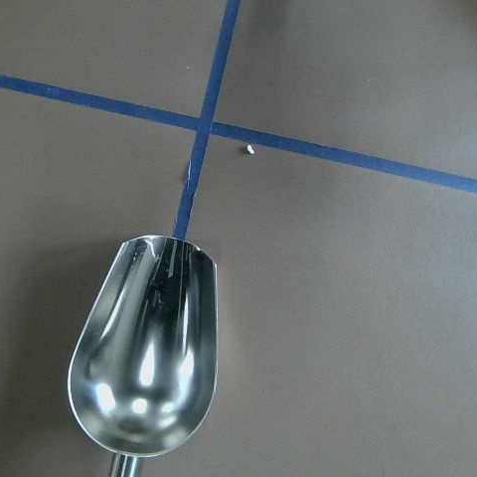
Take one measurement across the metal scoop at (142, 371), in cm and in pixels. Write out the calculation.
Actual size ≈ 14.8 cm
Edges: (142, 237), (142, 456)
Size in pixels = 456 − 237 = 219 px
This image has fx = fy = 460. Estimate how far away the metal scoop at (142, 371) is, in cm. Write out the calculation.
Distance = focal length × actual size / size in pixels = 460 × 14.8 / 219 = 31.1 cm
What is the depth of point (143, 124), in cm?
35.5
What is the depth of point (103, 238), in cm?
35.1
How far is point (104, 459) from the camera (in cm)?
34.3
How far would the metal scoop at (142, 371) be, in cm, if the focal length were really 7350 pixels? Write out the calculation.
Distance = focal length × actual size / size in pixels = 7350 × 14.8 / 219 = 496.7 cm
